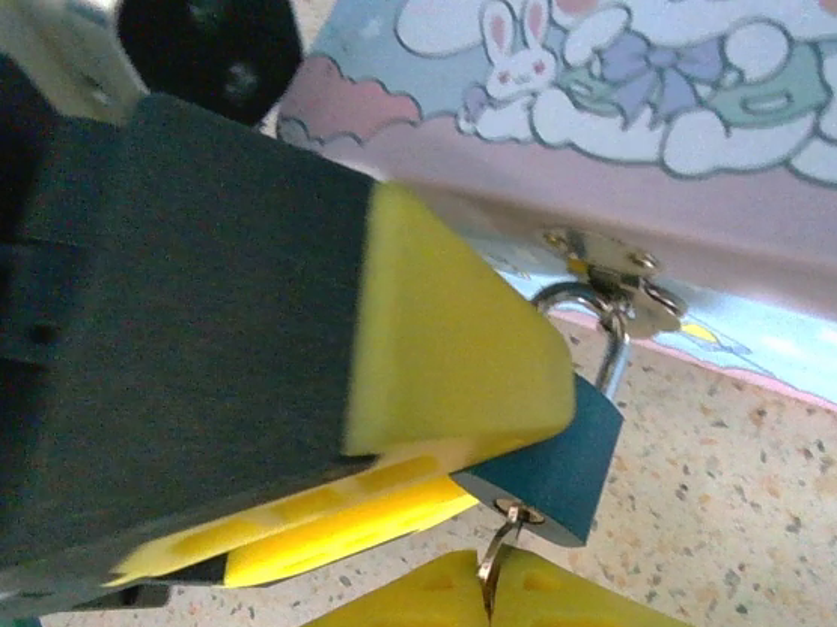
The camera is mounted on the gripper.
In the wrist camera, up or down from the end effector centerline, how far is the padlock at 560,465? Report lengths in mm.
Up: 21 mm.
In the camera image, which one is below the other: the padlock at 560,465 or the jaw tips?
The jaw tips.
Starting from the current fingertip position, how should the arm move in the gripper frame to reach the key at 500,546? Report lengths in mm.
Right: 1 mm; up: 8 mm; forward: 0 mm.
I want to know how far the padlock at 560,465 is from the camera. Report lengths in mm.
86 mm.
